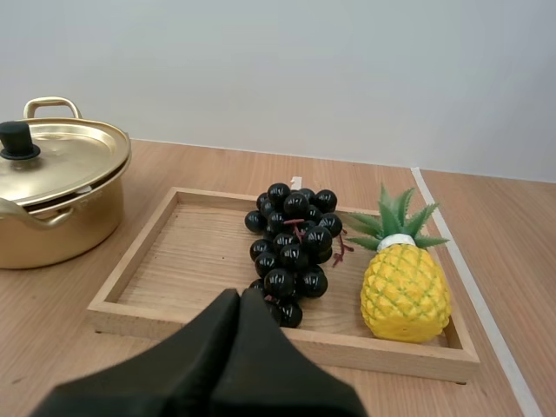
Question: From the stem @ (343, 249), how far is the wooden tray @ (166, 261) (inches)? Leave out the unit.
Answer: 6.3

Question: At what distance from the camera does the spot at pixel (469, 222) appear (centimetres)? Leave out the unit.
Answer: 38.1

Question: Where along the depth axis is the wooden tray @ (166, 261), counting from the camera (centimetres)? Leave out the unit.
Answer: 28.9

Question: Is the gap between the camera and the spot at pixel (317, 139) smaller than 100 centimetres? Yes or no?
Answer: yes

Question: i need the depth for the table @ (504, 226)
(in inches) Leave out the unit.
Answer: 14.9

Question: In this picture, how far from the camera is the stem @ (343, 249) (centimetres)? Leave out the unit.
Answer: 31.6

